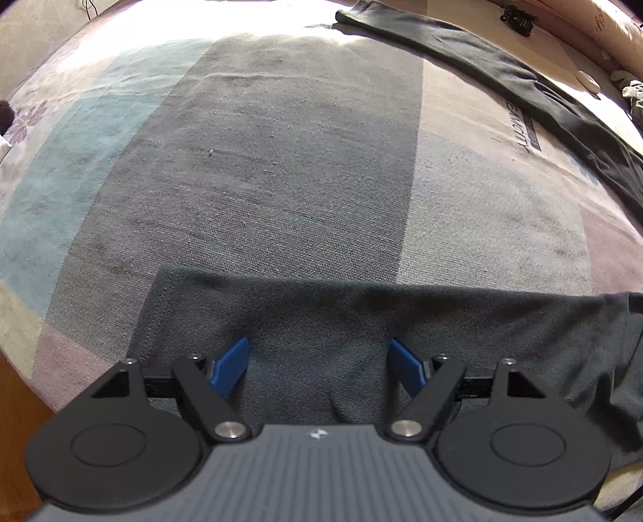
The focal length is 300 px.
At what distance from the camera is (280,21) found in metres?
0.280

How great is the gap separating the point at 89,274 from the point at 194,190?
10.0cm

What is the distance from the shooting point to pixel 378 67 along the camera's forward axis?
0.780 ft

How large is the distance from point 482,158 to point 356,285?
0.502 feet

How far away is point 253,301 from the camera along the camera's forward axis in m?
0.159

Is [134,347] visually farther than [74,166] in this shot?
No

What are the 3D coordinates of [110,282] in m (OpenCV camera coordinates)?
(-0.141, 0.008, 0.168)

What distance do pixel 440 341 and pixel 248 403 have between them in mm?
109

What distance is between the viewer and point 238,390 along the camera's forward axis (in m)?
0.146

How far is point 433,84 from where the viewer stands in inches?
9.11

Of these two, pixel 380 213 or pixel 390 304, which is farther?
pixel 380 213

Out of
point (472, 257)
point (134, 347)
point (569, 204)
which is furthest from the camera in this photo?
point (569, 204)

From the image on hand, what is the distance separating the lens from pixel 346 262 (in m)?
0.171

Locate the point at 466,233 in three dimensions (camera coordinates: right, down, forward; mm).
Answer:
(96, -25, 177)

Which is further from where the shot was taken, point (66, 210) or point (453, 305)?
point (66, 210)

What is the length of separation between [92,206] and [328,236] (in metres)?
0.192

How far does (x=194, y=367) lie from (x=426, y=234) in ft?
0.492

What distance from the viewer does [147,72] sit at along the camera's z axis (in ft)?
0.816

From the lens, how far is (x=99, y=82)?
254 millimetres

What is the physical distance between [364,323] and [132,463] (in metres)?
0.131

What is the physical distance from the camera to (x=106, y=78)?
0.255 meters

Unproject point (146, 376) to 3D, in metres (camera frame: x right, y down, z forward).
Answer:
(-0.061, 0.037, 0.090)

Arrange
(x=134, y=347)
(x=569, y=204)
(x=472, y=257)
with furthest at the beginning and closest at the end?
1. (x=569, y=204)
2. (x=472, y=257)
3. (x=134, y=347)
